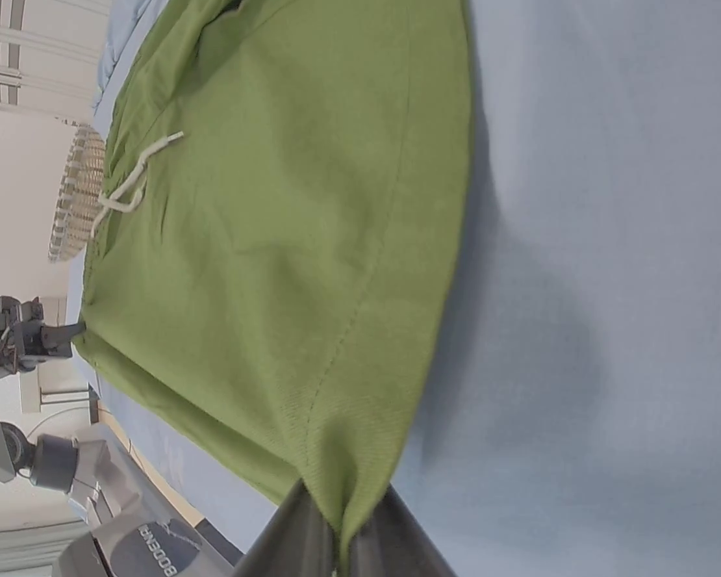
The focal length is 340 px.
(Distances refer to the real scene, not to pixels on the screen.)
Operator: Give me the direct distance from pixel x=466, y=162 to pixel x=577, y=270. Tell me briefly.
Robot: Approximately 4.3 cm.
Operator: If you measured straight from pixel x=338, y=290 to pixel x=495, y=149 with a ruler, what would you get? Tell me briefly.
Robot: 6.5 cm or so.
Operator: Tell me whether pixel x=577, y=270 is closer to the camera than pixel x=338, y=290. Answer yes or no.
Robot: Yes.
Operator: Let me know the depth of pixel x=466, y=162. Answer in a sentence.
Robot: I'd say 9.3 cm.
